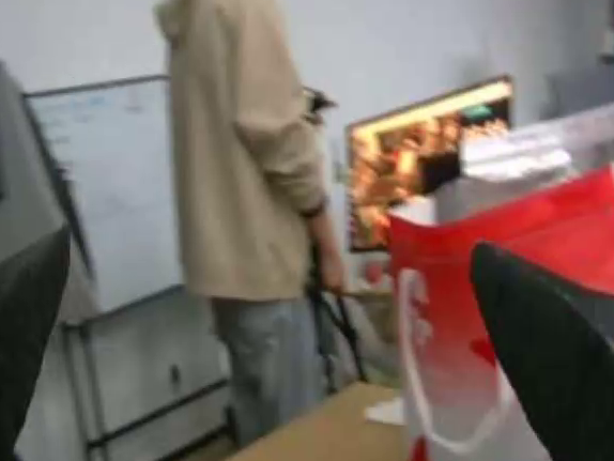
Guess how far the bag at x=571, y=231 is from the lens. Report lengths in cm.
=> 46 centimeters, roughly.
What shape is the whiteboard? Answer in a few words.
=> Rectangular
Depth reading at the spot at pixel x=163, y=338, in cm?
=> 320 centimeters or so.
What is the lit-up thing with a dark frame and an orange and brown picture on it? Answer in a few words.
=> A monitor or TV screen
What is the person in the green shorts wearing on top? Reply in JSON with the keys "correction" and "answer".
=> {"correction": "The person is wearing blue-grey trousers that look like jeans, not green shorts.", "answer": "a tan long-sleeved top or jacket"}
